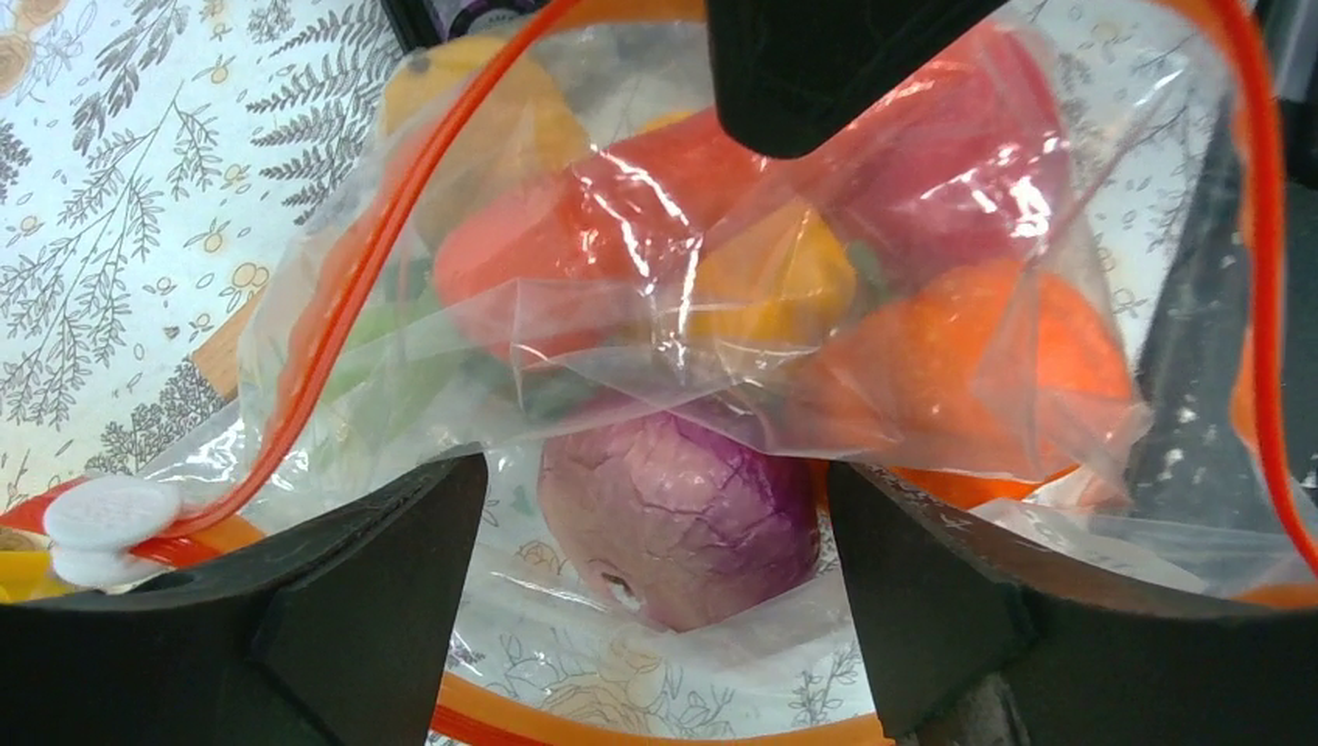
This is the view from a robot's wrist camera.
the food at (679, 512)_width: 5.9 centimetres
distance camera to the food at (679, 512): 13.7 centimetres
